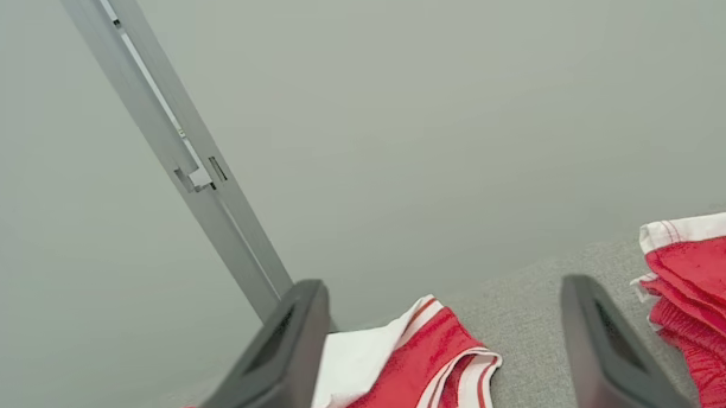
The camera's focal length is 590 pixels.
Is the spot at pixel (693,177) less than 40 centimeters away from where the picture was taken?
no
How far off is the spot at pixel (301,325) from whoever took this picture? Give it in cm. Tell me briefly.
It's roughly 9.6 centimeters from the lens.
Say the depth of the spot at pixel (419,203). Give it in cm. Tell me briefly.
Depth: 80.5 centimeters.
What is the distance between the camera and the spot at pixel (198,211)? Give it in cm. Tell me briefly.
Roughly 82.7 centimeters from the viewpoint.
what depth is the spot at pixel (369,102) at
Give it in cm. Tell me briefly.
About 76.2 centimeters.
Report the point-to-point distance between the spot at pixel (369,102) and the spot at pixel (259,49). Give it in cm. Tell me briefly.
Looks like 14.8 centimeters.
